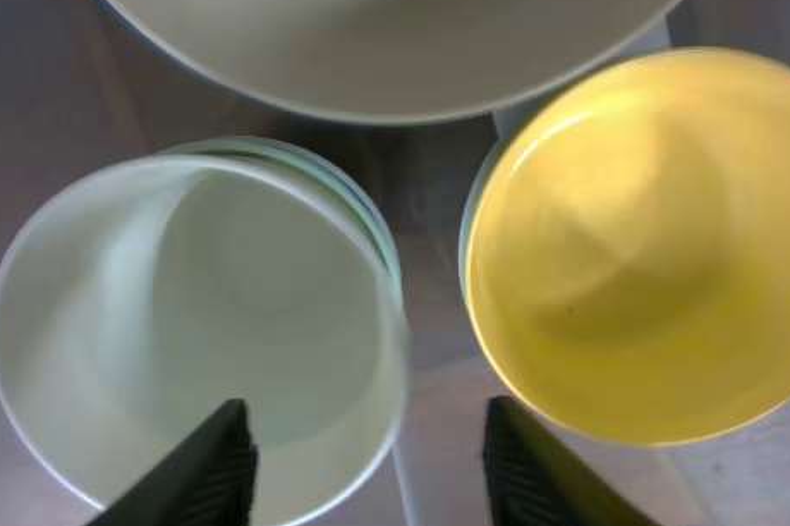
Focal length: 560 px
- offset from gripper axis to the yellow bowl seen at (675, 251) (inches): right 4, then down 1
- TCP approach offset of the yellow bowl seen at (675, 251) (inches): 4
